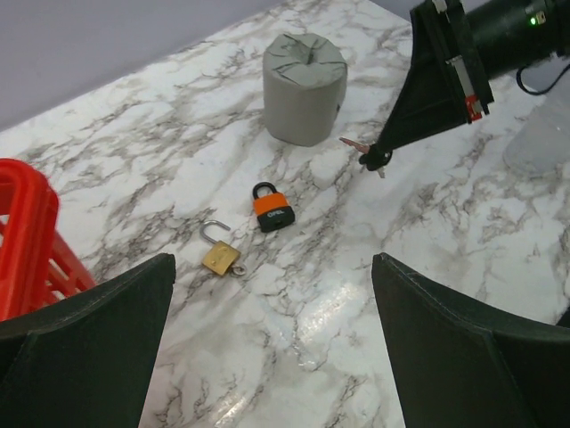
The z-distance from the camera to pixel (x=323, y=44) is 45.9 cm.
